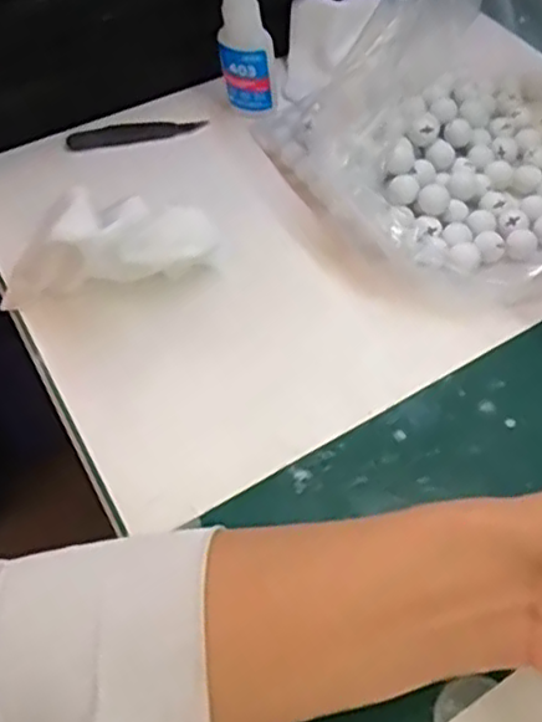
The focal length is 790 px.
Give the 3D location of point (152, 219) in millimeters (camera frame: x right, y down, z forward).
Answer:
(-61, -74, 413)

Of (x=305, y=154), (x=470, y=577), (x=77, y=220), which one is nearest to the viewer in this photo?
(x=470, y=577)

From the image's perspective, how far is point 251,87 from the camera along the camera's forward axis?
0.490 metres

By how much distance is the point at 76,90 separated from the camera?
49.1 centimetres

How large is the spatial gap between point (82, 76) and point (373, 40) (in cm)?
18.3

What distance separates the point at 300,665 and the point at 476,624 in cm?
5.8

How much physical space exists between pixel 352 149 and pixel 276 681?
272 millimetres

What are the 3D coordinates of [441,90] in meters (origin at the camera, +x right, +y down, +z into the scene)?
(0.106, -0.168, 0.472)

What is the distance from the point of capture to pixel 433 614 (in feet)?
0.823

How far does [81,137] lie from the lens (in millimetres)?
501

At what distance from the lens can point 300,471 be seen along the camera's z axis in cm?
34.9

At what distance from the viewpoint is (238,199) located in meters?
0.479

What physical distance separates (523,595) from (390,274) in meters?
0.207

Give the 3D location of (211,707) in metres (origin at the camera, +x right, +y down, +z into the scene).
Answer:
(-0.018, 0.109, 0.260)

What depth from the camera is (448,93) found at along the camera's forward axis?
47.1cm

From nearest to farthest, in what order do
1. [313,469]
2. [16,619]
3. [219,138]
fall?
[16,619] → [313,469] → [219,138]

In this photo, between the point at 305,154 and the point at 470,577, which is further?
the point at 305,154

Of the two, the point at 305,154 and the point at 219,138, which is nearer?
the point at 305,154

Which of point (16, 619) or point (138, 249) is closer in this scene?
point (16, 619)

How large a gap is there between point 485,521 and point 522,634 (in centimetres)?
3.6

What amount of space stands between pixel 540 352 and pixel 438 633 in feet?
0.566

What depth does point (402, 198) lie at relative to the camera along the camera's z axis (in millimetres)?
428

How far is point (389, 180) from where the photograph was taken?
425 millimetres
